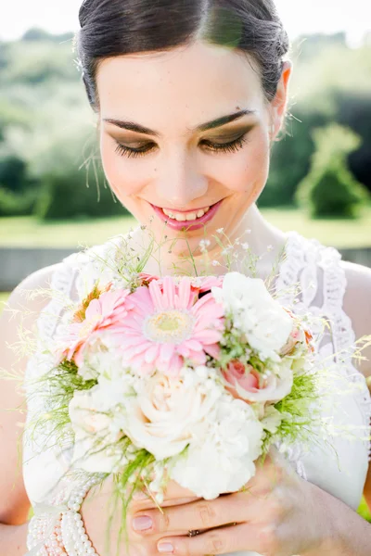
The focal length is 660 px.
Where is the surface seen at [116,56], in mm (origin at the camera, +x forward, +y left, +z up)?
(1938, 203, 650)

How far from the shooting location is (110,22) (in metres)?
1.95

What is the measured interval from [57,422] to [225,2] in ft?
4.25

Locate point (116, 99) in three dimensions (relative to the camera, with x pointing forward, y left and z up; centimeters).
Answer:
(195, 20, 53)

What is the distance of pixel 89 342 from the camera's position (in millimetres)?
1359

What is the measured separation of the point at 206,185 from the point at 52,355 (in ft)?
2.48

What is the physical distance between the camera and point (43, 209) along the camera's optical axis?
24.3 meters

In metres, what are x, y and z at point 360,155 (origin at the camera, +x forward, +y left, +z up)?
(26.47, -7.01, 4.93)

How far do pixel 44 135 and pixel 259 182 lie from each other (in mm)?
24898

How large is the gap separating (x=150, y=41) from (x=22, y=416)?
4.42 feet

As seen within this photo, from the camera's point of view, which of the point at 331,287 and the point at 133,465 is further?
the point at 331,287

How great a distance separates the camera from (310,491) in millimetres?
1861

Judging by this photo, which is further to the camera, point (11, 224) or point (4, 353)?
point (11, 224)

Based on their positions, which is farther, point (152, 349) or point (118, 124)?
point (118, 124)

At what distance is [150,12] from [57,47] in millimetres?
26727

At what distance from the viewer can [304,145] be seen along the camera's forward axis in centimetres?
2712

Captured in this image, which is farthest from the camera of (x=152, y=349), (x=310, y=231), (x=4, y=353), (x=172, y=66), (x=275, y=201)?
(x=275, y=201)

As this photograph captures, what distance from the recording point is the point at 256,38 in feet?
6.61

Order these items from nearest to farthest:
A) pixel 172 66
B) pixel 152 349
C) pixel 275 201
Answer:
pixel 152 349 → pixel 172 66 → pixel 275 201

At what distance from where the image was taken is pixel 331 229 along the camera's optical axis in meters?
22.0

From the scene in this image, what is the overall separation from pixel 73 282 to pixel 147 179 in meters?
0.72

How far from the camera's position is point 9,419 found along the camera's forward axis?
2326 millimetres

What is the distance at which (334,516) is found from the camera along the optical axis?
190 centimetres
